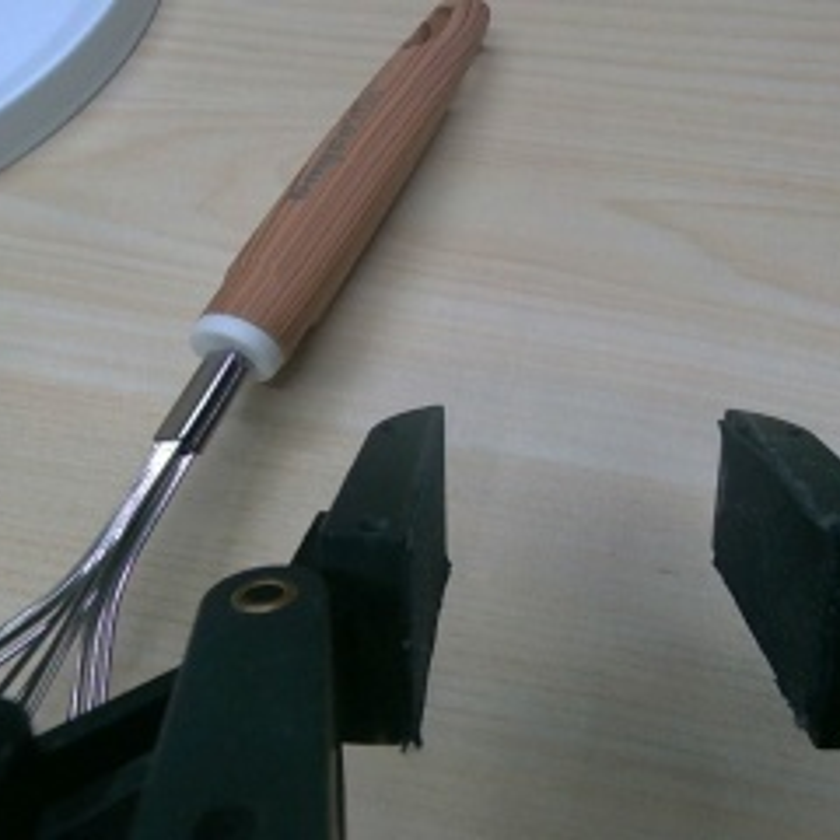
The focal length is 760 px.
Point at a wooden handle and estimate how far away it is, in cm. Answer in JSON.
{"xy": [292, 264], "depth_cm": 15.0}
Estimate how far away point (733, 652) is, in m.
0.134
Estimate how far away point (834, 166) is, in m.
0.185
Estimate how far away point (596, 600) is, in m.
0.139
